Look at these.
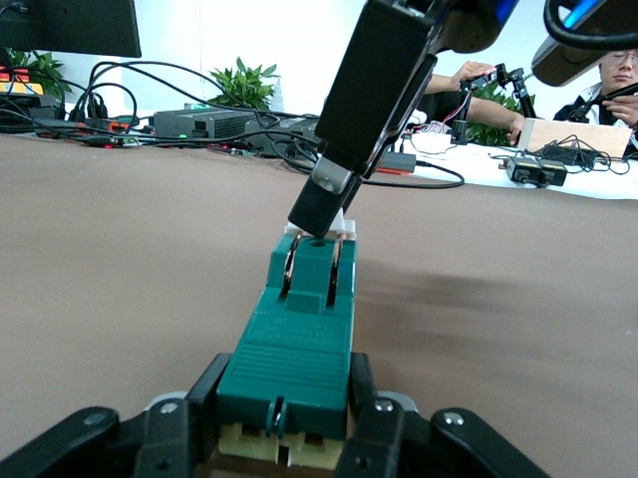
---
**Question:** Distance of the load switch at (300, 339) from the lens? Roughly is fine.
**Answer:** 15 centimeters

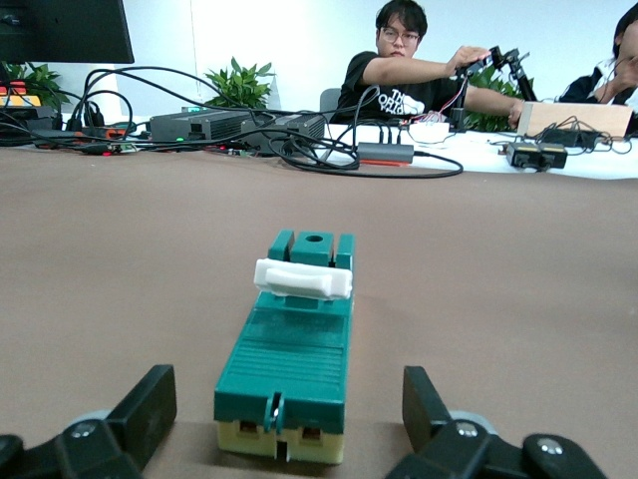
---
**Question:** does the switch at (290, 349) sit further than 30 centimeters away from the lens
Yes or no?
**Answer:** no

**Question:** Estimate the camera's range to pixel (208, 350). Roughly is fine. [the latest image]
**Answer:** 19 centimeters

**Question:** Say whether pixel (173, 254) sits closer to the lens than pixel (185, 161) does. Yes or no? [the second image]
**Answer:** yes

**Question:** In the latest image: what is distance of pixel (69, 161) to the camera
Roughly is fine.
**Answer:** 59 centimeters

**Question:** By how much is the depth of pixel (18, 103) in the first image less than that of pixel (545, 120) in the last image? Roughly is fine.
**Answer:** 31 centimeters

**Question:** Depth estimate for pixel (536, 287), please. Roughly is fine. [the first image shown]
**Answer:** 28 centimeters

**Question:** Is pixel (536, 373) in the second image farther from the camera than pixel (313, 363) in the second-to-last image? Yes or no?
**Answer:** yes

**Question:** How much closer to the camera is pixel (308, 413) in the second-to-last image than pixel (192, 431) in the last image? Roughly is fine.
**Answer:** 2 centimeters

